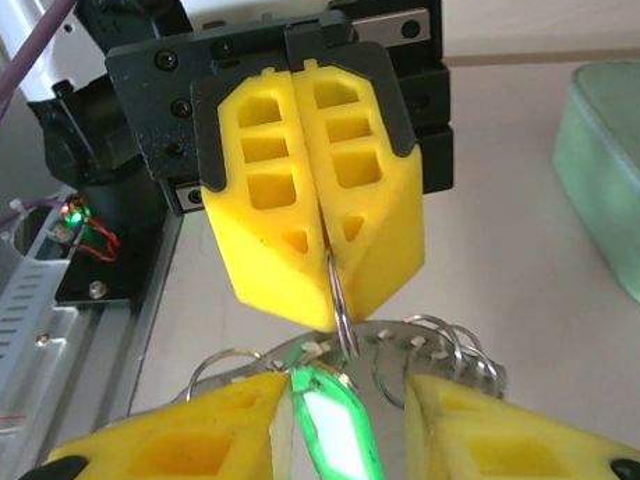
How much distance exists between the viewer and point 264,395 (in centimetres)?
8.3

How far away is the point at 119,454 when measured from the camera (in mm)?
68

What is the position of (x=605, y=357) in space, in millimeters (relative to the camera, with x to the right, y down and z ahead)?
(197, 81, 372)

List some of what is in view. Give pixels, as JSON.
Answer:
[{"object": "keyring", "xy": [338, 289]}]

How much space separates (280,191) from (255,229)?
13 millimetres

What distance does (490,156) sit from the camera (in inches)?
21.19

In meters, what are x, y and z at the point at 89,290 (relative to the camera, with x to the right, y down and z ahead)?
(-0.178, 0.039, 0.436)

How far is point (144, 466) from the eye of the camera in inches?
2.74

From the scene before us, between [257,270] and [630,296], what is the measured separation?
0.379m

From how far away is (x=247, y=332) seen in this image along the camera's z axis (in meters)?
0.410

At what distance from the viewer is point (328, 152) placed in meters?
0.124

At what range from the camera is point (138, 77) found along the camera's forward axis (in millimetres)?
155

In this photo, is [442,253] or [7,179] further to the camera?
[7,179]

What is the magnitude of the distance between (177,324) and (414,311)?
0.178m

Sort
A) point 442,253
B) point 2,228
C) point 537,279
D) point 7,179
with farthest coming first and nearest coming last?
point 7,179, point 2,228, point 442,253, point 537,279

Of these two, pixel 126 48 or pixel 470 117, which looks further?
pixel 470 117

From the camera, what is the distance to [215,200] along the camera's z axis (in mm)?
120

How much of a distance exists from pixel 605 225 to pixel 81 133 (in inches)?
15.64
